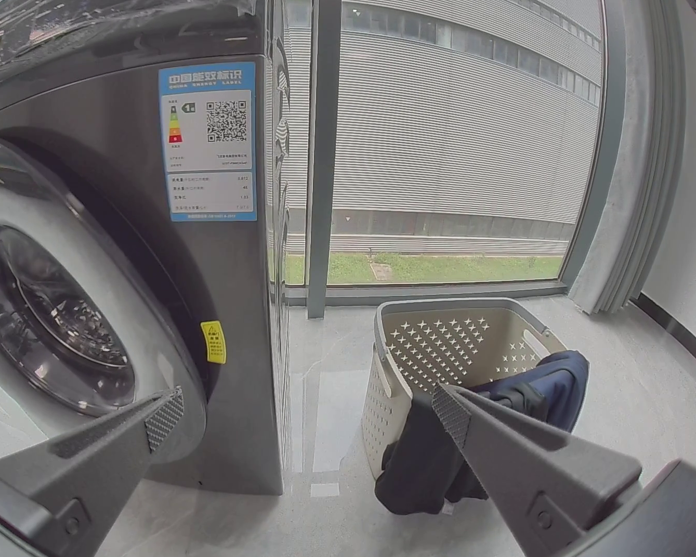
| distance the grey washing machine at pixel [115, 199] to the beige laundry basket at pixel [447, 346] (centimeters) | 69 |
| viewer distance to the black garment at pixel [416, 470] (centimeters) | 37 |
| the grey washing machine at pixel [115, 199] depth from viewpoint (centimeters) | 15 |
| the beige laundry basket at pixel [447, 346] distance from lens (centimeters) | 65 |
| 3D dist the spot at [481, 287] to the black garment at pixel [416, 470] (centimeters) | 111 |
